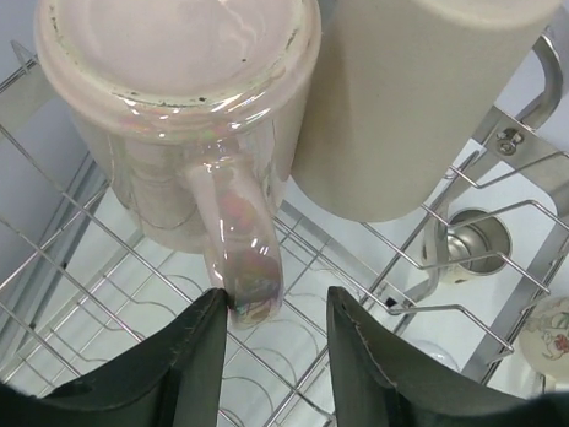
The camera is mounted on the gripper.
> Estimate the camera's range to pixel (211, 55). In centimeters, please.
13.2 centimeters
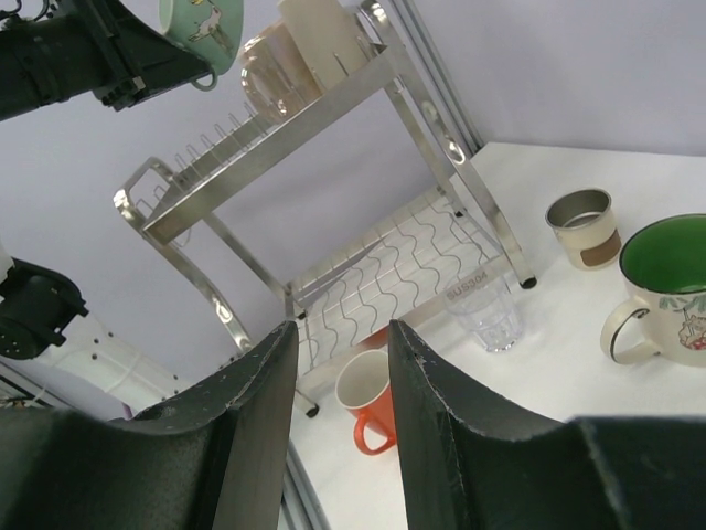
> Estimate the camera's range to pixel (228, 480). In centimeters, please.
6.2 centimeters
